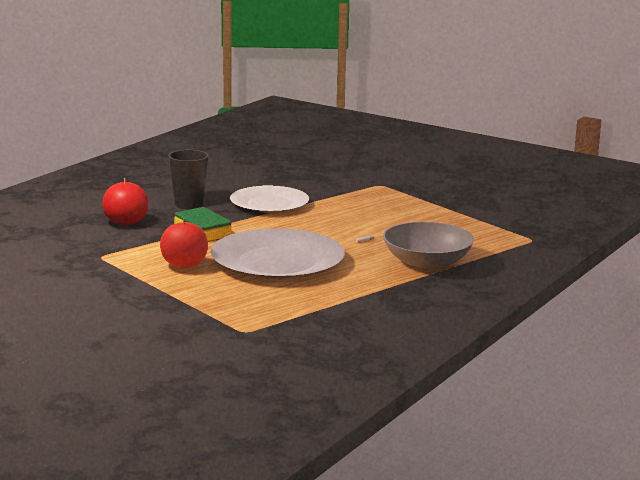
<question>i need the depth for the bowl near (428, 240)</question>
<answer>7.9 ft</answer>
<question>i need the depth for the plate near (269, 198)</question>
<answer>8.7 ft</answer>
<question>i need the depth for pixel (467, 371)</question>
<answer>12.8 ft</answer>
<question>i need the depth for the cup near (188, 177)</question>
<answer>8.4 ft</answer>
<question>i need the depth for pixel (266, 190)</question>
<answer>8.7 ft</answer>
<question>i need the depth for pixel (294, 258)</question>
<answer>7.7 ft</answer>
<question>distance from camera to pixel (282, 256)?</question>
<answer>7.7 ft</answer>
